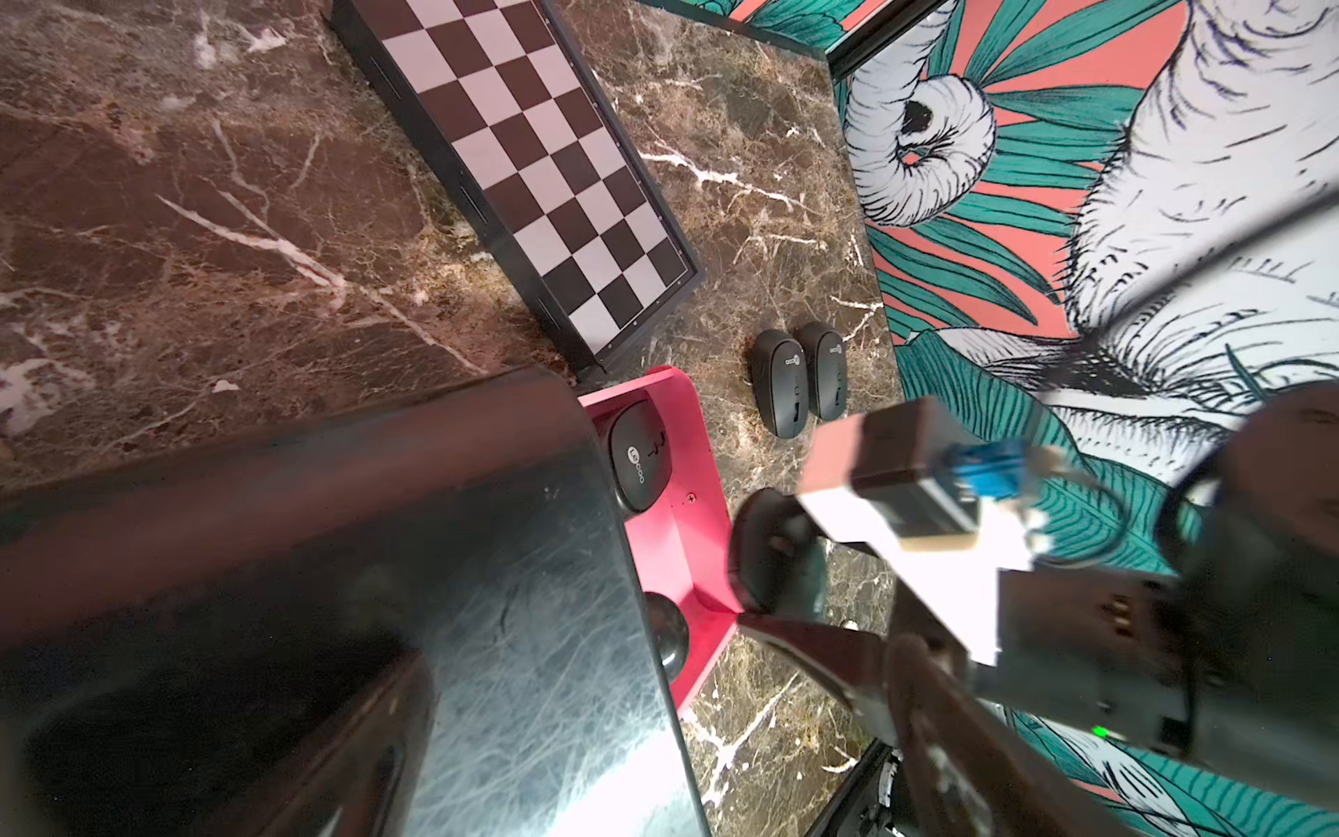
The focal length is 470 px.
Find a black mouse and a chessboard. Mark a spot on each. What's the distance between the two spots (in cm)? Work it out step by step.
Black mouse: at (778, 356), depth ≈ 42.4 cm
Chessboard: at (481, 77), depth ≈ 27.9 cm
Difference across the image ≈ 25.6 cm
Depth difference = 42.4 - 27.9 = 14.5 cm
Total distance = √(difference across the image² + depth difference²) = √(25.6² + 14.5²) = 29.4 cm
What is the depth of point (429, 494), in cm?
10.5
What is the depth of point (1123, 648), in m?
0.142
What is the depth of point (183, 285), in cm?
22.0
